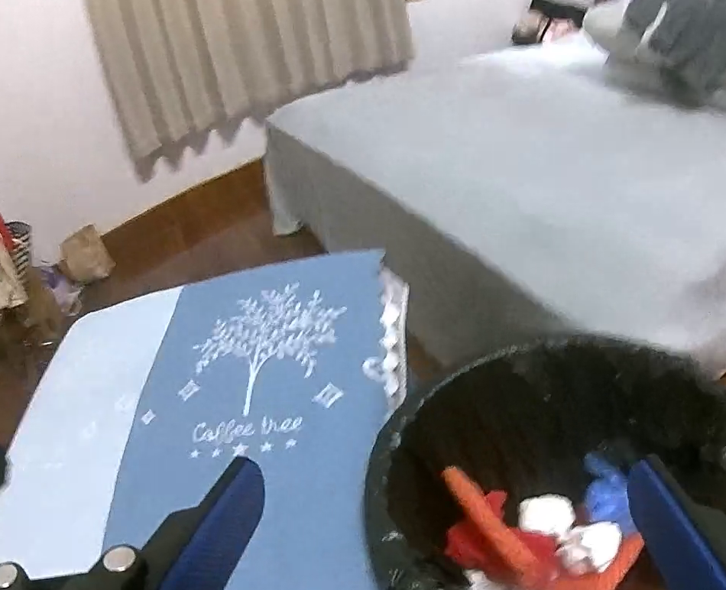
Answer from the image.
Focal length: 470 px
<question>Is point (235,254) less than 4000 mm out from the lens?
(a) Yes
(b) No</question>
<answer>(a)</answer>
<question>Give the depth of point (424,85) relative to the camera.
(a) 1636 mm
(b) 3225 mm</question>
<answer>(a)</answer>
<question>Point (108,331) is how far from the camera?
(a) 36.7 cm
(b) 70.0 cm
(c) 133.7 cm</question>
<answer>(b)</answer>
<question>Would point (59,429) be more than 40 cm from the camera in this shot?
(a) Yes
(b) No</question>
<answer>(a)</answer>
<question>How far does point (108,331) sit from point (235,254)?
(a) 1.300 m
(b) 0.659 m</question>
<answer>(a)</answer>
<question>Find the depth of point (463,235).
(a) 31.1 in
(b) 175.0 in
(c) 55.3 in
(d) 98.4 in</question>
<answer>(a)</answer>
